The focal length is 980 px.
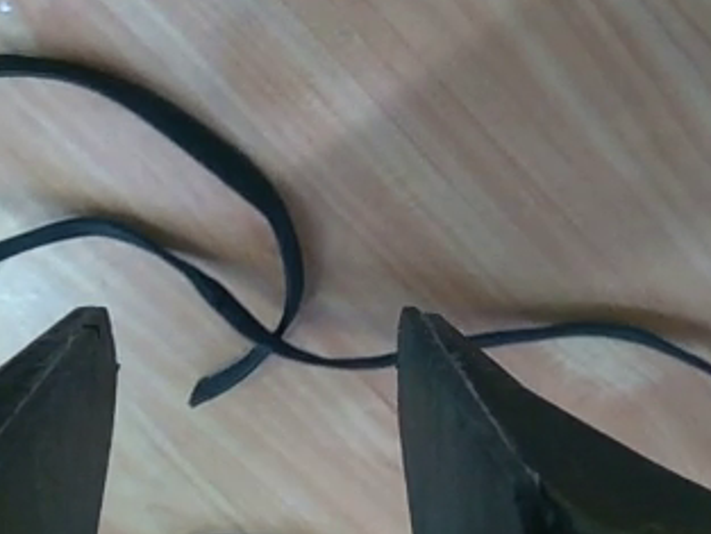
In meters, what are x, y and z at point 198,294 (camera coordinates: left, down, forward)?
(0.032, 0.005, 0.198)

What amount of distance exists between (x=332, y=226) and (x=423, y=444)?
0.07 metres

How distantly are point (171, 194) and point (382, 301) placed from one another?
0.149 ft

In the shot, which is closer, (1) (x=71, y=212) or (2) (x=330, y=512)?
(1) (x=71, y=212)

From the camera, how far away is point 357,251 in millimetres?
184

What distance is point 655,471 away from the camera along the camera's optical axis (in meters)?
0.09

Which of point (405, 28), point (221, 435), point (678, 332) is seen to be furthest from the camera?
point (221, 435)

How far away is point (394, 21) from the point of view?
0.15m

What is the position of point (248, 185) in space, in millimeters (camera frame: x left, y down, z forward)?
(20, -15, 177)

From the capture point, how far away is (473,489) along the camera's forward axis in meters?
0.10

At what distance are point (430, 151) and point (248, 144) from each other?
0.03 metres

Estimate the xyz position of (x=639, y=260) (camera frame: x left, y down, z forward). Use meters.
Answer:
(-0.048, -0.001, 0.174)

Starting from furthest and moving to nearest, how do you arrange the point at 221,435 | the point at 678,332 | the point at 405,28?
the point at 221,435 → the point at 678,332 → the point at 405,28

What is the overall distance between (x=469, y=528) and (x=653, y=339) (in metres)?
0.10

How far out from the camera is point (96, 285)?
0.20 m

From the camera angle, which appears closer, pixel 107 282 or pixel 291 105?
pixel 291 105

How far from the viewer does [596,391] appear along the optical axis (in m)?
0.19

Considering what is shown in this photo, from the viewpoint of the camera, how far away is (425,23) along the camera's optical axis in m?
0.15

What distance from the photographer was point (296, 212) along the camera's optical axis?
0.594ft

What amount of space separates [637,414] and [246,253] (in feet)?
0.27

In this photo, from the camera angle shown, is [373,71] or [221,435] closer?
[373,71]

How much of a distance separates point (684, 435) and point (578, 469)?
0.12 meters

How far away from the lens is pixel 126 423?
8.97 inches
